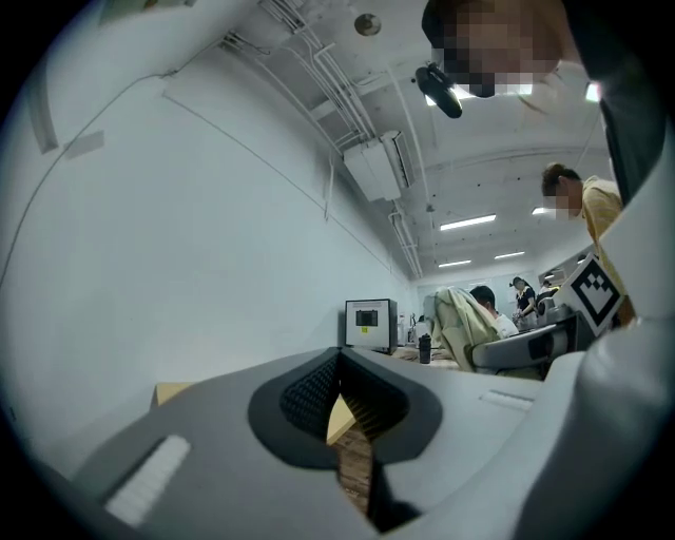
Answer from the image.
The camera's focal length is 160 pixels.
Q: distance camera the spot at x=457, y=250
(in meters) Format: JSON
A: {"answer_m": 4.85}
Q: From where this photo was taken, how far away is the spot at x=198, y=178? (in meters) Format: JSON
A: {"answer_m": 0.61}
Q: how much behind the spot at x=351, y=217 is the spot at x=455, y=226
(in meters) Format: JSON
A: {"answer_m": 0.76}
Q: The spot at x=393, y=153 or the spot at x=441, y=214: which one is farther away from the camera? Format: JSON
A: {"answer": "spot at x=441, y=214"}
